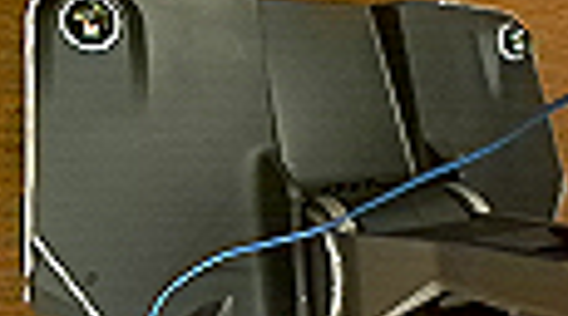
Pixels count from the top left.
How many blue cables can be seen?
There is one blue cable.

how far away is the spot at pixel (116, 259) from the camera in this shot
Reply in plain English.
The scene depth at the spot at pixel (116, 259) is 40.1 cm.

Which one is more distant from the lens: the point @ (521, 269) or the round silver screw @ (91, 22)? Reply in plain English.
Comparing the point @ (521, 269) with the round silver screw @ (91, 22), the object at greater depth is the round silver screw.

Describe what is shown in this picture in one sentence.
A blurry close-up shows a dark grey panel with round metallic fittings near its top corners and a thin blue cable running across it, against an orange-brown background.

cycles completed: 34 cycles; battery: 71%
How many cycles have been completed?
34 cycles

